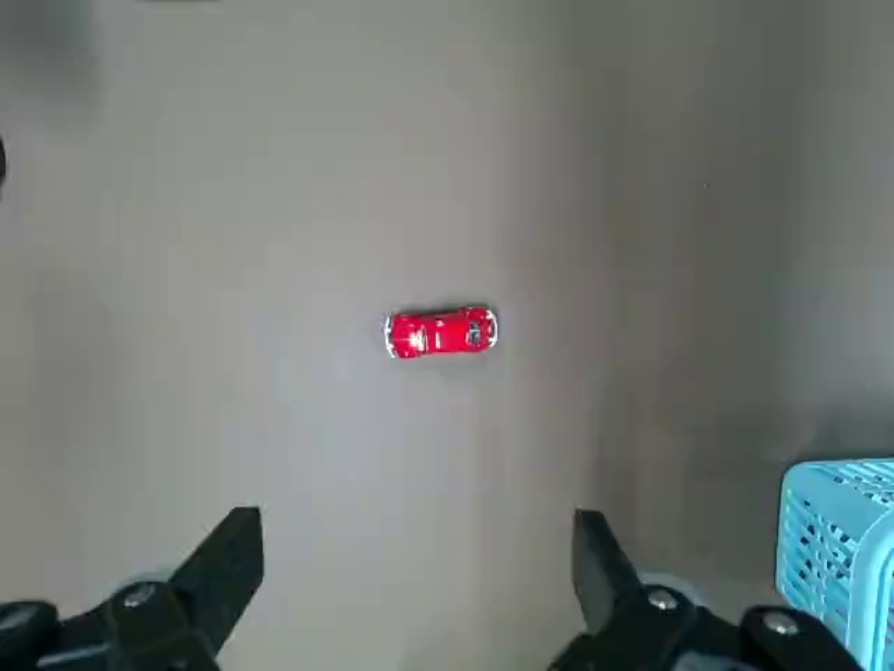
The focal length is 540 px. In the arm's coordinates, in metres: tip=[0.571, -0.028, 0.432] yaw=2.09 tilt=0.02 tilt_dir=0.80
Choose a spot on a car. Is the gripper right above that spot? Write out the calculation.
Car: pixel (440, 334)
Where the gripper would land: (446, 336)
Offset right in the image ~ -0.006 m
Offset up in the image ~ 0.002 m
Image right, in the arm's axes = (cos(yaw), sin(yaw)) = (cos(2.09), sin(2.09)) = (-0.496, 0.868)
Image up, in the arm's axes = (-sin(yaw), cos(yaw)) = (-0.868, -0.496)
Move = offset right * image right + offset up * image up = -0.006 * (-0.496, 0.868) + 0.002 * (-0.868, -0.496) = (0.001, -0.006) m
Target = tip + move = (0.571, -0.028) + (0.001, -0.006) = (0.572, -0.034) m
Length of the move = sqrt(0.001**2 + (-0.006)**2) = 0.006 m
Lined up (within 0.02 m)? 0.006 < 0.02, so yes
